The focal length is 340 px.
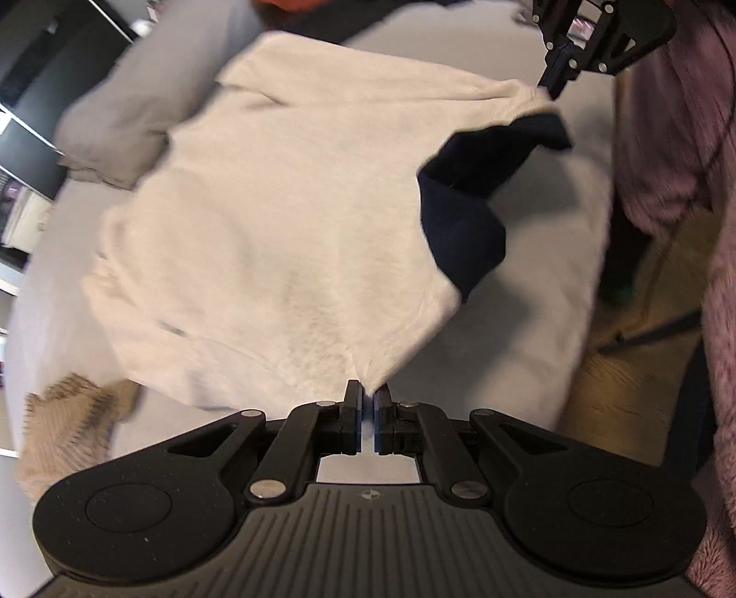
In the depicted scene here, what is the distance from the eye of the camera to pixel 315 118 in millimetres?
377

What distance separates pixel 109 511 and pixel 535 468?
3.43 inches

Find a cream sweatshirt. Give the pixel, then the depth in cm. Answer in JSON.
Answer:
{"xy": [285, 221], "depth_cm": 33.0}

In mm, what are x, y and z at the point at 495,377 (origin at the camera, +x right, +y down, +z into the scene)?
(89, 50, 230)

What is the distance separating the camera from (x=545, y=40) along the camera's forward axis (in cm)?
22.8

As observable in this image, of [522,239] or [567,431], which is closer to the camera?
[522,239]

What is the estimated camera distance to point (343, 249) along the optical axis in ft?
0.95

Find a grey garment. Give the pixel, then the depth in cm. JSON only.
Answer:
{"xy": [110, 137], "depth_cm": 54.4}

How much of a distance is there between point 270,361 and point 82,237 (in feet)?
2.32

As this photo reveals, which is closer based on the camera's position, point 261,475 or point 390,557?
point 390,557

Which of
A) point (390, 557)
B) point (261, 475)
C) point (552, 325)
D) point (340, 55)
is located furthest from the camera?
point (340, 55)

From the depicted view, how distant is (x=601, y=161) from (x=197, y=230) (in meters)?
0.46

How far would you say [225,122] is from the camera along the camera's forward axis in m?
0.47

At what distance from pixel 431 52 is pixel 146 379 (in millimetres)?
550

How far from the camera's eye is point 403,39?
1.342 feet

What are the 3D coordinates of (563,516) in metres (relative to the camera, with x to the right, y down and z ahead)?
(0.035, 0.038, 0.046)

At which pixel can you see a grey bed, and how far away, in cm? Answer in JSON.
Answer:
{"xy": [528, 322], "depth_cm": 23.5}

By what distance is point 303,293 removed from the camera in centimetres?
28.9

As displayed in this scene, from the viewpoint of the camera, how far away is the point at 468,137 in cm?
17.4

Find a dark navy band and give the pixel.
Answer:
[465,221]

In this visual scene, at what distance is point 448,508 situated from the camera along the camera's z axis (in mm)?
54
